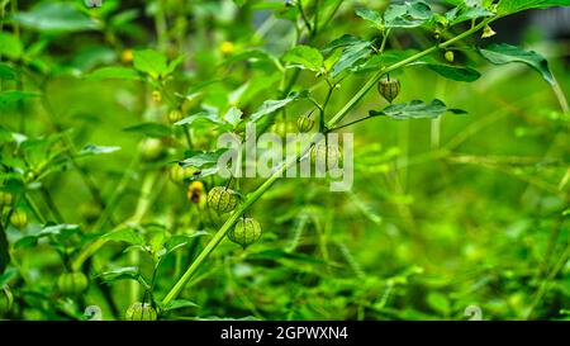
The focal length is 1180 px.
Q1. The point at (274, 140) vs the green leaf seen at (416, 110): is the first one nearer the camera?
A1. no

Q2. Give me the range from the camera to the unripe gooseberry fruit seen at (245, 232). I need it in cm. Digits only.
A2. 71.1

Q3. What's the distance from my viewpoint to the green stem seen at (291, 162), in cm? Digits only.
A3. 71.9

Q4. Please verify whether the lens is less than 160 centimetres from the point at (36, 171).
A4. yes

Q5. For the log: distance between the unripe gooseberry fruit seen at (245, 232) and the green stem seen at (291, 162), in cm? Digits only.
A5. 5.1

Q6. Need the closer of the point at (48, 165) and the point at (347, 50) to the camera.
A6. point at (347, 50)

